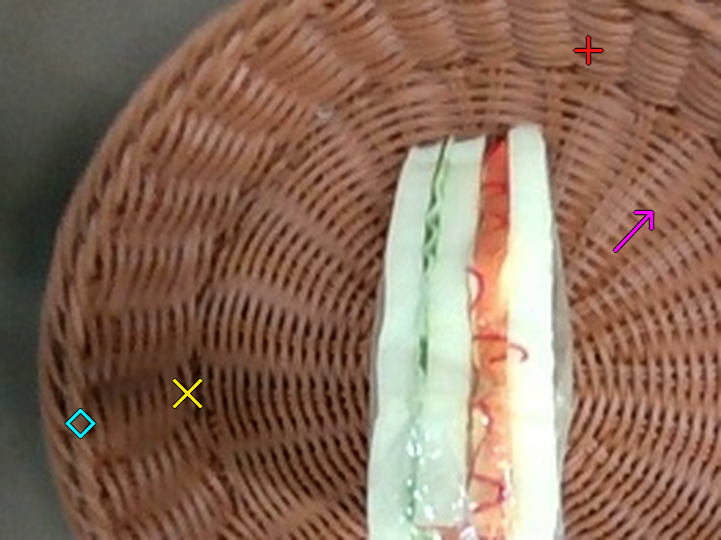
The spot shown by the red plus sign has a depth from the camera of 0.343 metres.
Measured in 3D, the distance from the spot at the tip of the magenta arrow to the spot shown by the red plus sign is 0.058 metres.
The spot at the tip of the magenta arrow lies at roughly 0.355 metres from the camera.
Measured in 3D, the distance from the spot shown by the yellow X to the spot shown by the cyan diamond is 0.045 metres.
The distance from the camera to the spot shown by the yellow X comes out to 0.398 metres.
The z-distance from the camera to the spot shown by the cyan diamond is 0.364 metres.
